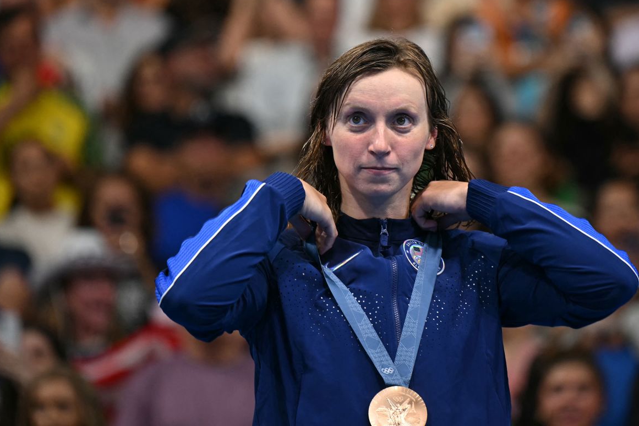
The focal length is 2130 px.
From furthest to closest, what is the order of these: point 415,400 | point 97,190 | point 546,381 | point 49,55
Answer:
point 49,55 → point 97,190 → point 546,381 → point 415,400

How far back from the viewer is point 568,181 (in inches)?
582

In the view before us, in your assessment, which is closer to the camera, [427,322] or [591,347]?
[427,322]

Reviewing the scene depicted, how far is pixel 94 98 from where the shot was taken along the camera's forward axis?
16334 mm

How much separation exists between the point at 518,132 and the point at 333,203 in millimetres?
8528

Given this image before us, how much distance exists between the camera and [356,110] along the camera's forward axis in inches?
222

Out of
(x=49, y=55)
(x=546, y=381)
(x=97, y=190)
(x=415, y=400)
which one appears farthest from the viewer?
(x=49, y=55)

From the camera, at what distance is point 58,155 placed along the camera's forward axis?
47.8 feet

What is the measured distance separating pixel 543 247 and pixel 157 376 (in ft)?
20.7

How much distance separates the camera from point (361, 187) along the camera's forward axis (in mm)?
5684

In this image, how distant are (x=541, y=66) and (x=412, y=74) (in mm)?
10755

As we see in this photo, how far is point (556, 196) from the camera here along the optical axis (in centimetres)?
1450

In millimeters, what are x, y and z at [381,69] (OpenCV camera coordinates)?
(165, -382, 5646)

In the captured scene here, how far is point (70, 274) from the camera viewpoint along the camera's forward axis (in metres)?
12.7

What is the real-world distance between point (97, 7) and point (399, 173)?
11.7 m

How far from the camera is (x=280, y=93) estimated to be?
1644 cm

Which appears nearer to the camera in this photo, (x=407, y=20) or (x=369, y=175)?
(x=369, y=175)

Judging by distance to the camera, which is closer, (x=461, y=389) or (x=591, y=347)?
(x=461, y=389)

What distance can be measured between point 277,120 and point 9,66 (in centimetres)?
215

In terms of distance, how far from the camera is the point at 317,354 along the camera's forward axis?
5319 millimetres

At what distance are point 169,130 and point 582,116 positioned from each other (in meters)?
2.99

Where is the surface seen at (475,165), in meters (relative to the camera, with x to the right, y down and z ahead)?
(1.04, -0.32, 14.14)

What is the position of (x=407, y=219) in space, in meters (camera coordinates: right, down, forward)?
(0.24, 0.02, 5.86)
